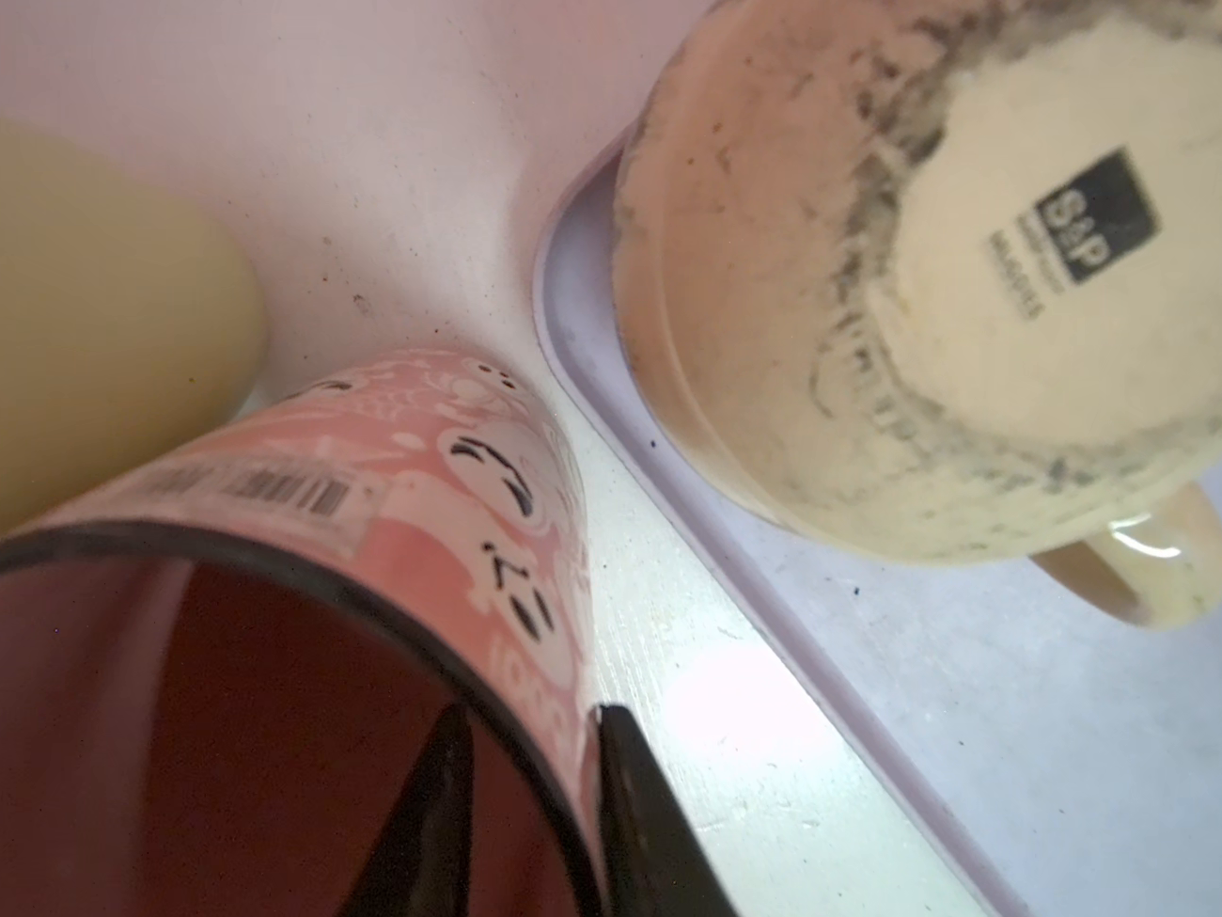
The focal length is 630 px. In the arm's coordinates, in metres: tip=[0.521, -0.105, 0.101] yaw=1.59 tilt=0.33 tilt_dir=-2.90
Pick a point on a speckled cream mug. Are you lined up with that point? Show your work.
Speckled cream mug: at (993, 225)
Going straight down, the gripper lands at: (549, 536)
Gap right in the image ≈ 0.054 m
Gap up in the image ≈ 0.071 m
Image right, in the arm's axes = (cos(yaw), sin(yaw)) = (cos(1.59), sin(1.59)) = (-0.019, 1.000)
Image up, in the arm's axes = (-sin(yaw), cos(yaw)) = (-1.000, -0.019)
Move = gap right × image right + gap up × image up = 0.054 × (-0.019, 1.000) + 0.071 × (-1.000, -0.019) = (-0.072, 0.053) m
New position = tip + move = (0.521, -0.105) + (-0.072, 0.053) = (0.449, -0.052) m
Length of the move = √((-0.072)² + 0.053²) = 0.089 m
Lined up (within 0.02 m)? 0.089 ≥ 0.02, so no
